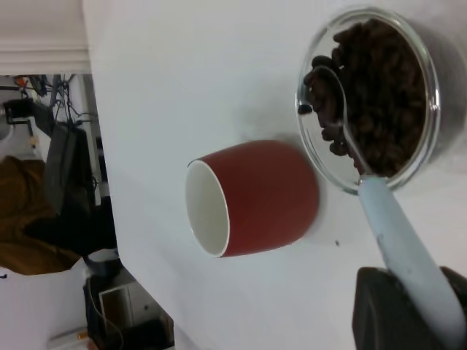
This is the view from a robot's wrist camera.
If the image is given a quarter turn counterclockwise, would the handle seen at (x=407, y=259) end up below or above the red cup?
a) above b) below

a)

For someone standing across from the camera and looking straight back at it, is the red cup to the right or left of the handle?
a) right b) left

a)

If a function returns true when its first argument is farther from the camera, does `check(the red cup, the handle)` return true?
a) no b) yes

b)

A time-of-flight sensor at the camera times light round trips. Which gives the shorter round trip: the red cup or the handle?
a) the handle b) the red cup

a)

